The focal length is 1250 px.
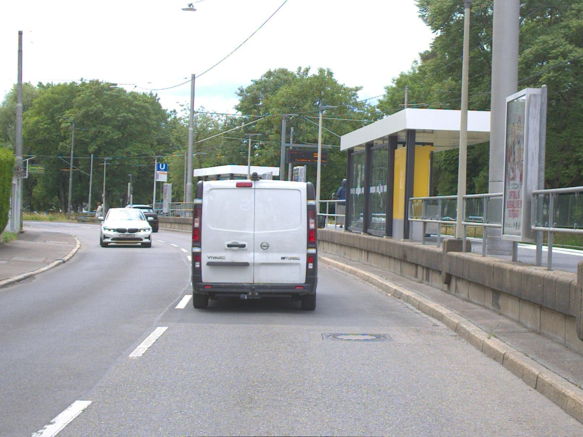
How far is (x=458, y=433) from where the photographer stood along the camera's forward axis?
8692 mm

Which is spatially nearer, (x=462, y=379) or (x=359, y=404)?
(x=359, y=404)

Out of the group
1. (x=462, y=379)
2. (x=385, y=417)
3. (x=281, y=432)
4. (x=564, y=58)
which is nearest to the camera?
(x=281, y=432)

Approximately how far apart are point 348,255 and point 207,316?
1885 cm

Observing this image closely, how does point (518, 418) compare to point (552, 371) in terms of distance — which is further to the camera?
point (552, 371)

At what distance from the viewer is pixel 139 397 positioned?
987 cm

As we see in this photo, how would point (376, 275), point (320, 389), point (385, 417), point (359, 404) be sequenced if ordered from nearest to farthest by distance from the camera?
point (385, 417) < point (359, 404) < point (320, 389) < point (376, 275)

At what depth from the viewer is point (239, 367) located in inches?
466

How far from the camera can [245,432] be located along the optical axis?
333 inches

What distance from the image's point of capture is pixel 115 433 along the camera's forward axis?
27.1 feet

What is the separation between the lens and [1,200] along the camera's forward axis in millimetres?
35254

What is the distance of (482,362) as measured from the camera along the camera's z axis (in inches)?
492

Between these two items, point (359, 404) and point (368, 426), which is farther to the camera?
point (359, 404)

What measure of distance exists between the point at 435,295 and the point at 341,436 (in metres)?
11.8

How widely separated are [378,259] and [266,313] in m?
13.0

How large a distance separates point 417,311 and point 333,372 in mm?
7461

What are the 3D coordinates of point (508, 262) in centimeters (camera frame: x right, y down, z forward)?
(298, 60, 1719)

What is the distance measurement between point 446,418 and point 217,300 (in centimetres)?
943

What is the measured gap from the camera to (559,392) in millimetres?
9981

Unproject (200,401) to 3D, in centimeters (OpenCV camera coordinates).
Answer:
(-71, 143, 981)

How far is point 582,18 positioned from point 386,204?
3222 cm

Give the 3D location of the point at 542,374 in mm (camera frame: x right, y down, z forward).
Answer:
(2164, 1334, 10788)

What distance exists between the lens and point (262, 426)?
28.7ft
